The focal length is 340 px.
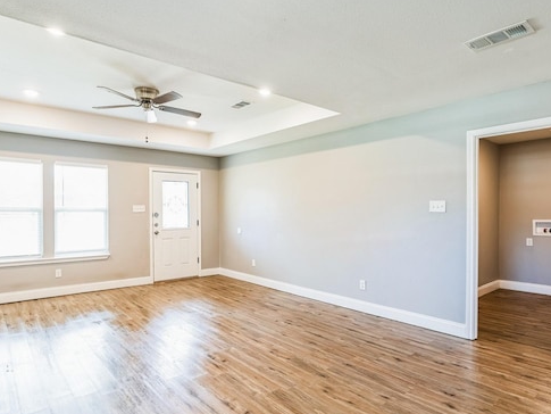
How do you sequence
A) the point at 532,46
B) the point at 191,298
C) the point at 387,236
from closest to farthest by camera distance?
the point at 532,46 < the point at 387,236 < the point at 191,298

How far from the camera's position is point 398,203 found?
4401mm

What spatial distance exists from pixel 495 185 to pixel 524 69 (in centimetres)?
355

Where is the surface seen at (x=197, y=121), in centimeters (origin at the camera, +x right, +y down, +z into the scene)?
(-129, -139, 561)

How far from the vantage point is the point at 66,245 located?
5.55 meters

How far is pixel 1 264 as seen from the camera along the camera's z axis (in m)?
4.89

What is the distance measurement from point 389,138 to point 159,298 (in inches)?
163

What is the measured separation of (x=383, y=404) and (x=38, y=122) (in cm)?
536

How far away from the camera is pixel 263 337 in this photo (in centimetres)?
373

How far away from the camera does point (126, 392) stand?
2545 millimetres

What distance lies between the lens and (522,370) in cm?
298

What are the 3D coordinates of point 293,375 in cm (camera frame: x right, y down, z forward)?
(15, 143, 285)

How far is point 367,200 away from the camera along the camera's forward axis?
4.72 meters

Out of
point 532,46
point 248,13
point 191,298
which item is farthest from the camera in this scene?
point 191,298

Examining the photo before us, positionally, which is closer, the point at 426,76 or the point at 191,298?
the point at 426,76

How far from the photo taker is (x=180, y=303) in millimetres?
5086

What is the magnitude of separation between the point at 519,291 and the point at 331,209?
3.62 metres

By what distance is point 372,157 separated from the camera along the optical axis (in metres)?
4.69

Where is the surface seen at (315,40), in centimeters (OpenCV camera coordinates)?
(28, -118, 250)

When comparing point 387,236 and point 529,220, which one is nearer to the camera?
point 387,236

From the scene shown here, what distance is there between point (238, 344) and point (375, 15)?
10.2 feet

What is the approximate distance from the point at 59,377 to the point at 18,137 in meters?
3.99

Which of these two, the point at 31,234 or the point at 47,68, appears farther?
the point at 31,234
